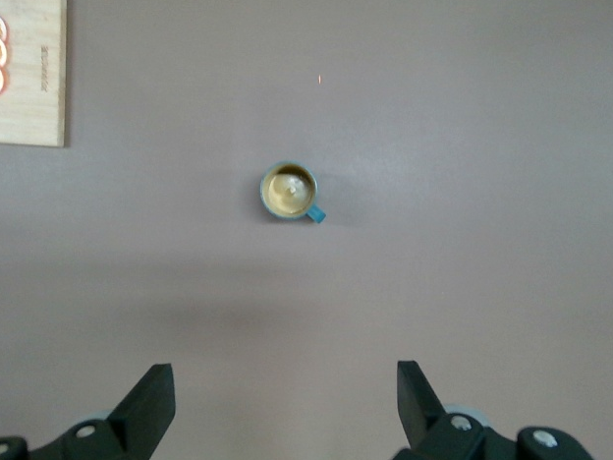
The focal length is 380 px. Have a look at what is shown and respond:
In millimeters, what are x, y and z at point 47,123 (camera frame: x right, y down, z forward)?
(-419, -173, 615)

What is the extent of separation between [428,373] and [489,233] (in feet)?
0.865

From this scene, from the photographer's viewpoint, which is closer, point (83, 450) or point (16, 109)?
point (83, 450)

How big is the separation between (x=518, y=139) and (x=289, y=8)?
43.3 cm

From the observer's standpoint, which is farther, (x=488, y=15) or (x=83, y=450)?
(x=488, y=15)

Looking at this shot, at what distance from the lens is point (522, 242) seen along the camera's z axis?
63.8 cm

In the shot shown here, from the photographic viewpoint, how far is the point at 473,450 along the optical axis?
94mm

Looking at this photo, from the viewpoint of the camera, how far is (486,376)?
2.149 feet

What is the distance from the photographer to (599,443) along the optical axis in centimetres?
66.2

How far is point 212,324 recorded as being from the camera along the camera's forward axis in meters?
0.649

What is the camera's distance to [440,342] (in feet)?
2.135

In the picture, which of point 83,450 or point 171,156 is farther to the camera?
point 171,156

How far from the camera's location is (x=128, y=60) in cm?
61.6

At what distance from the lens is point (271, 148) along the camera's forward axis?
0.627 meters

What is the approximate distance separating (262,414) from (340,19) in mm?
677

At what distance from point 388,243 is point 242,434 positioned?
0.421 metres

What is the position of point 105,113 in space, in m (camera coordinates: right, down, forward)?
(-0.329, -0.191, 0.623)

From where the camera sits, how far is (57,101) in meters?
0.612

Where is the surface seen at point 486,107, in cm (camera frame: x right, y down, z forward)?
(29.8, -20.2, 62.1)

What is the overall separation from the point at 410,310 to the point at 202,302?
1.159 ft

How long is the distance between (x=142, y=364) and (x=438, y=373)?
0.512m
